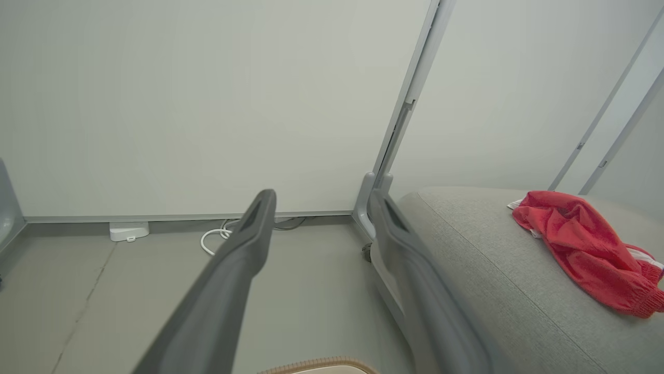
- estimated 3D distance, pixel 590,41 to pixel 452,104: 648 mm
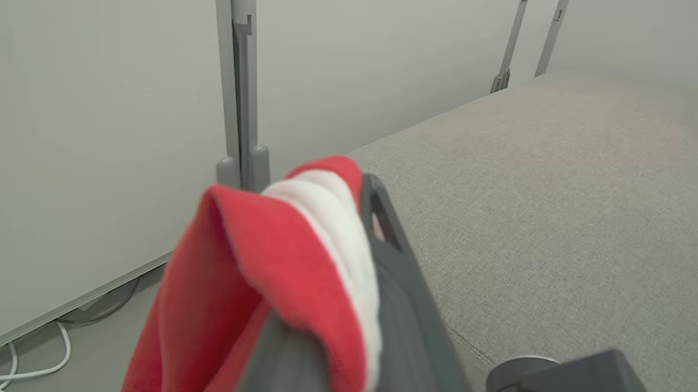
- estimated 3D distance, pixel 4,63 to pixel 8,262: 294 mm
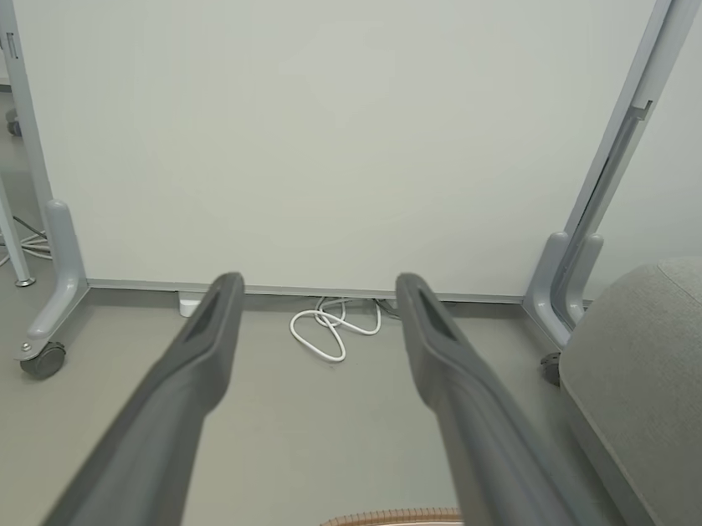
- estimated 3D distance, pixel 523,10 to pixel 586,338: 501 mm
